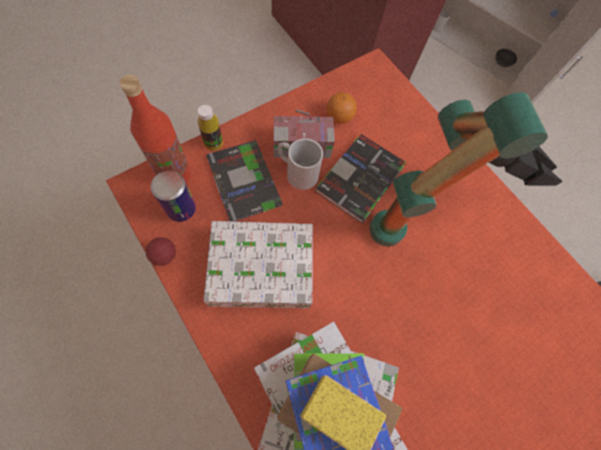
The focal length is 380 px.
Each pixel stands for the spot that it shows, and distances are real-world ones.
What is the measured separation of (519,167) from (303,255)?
1.423 feet

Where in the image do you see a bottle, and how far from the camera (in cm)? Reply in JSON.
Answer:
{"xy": [209, 128], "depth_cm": 84.2}

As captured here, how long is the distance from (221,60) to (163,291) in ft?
4.332

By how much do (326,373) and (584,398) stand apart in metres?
0.585

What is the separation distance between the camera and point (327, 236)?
2.814 ft

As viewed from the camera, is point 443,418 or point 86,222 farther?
point 86,222

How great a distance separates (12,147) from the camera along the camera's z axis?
1.851m

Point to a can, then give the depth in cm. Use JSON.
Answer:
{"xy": [174, 196], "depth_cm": 73.9}

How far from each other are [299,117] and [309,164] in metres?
0.112

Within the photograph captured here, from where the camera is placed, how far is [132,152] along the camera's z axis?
1.884 m

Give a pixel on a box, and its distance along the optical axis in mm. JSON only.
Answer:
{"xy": [304, 130], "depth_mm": 874}

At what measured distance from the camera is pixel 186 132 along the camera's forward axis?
1947mm

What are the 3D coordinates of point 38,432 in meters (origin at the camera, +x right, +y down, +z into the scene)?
(-0.983, 0.779, 1.420)

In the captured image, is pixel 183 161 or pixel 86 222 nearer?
pixel 183 161

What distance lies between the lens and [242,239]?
0.779 metres

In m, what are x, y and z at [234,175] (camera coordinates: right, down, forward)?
(-0.155, -0.116, 0.889)

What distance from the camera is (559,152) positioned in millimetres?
2054

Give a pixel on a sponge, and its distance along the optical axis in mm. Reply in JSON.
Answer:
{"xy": [343, 415], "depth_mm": 517}

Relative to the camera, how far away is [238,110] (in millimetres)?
2019

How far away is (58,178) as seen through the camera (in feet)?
5.926

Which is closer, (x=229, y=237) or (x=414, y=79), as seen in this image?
(x=229, y=237)
